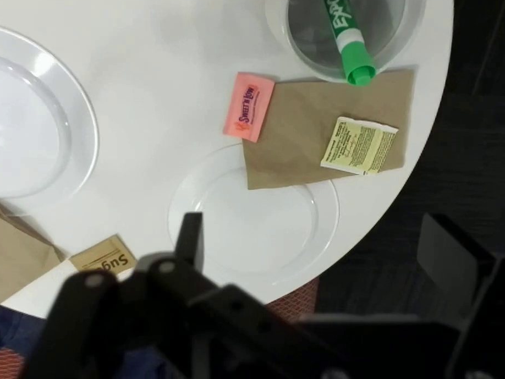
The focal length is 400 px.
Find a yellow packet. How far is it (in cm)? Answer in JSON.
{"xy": [362, 137], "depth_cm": 40.3}
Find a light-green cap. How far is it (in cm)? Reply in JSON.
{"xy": [357, 61], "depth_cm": 24.7}
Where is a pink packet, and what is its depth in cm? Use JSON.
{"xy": [252, 92], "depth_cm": 37.3}
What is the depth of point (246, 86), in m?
0.371
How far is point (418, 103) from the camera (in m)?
0.398
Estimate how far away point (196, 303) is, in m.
0.093
